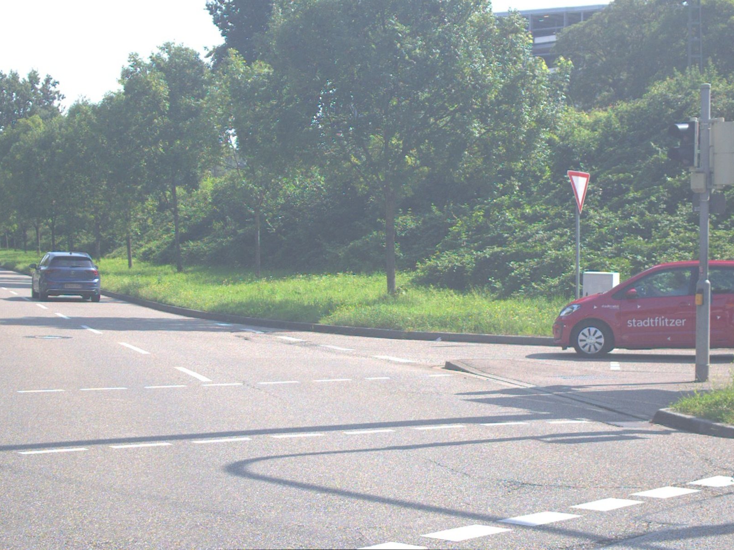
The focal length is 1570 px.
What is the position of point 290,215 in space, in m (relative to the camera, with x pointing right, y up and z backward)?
(-2.82, 2.18, -57.91)

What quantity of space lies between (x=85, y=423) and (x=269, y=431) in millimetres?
1739

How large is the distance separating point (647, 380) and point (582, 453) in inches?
278

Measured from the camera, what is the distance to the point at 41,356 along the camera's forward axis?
21690 mm

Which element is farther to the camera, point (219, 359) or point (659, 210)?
point (659, 210)

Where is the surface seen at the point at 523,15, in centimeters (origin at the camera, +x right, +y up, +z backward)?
(346, 569, -3477)

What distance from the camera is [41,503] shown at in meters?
9.49

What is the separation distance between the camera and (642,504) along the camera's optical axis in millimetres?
9766

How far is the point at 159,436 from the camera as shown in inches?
507

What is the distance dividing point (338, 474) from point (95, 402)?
214 inches

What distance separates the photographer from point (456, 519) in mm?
9130

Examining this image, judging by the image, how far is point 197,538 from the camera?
834 centimetres

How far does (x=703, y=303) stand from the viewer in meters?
23.1

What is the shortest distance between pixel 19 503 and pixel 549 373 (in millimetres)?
11122

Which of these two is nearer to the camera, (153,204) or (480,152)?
(480,152)

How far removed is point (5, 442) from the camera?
1250 cm

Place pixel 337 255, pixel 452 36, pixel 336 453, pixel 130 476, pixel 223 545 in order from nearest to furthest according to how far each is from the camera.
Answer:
pixel 223 545
pixel 130 476
pixel 336 453
pixel 452 36
pixel 337 255

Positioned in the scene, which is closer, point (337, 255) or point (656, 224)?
point (656, 224)

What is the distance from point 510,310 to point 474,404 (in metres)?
13.0

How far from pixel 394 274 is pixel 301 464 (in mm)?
33430

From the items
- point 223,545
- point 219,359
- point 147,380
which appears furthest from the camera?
point 219,359

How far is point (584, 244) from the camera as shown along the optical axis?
35.3m

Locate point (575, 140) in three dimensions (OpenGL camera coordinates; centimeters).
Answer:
(547, 351, -4133)
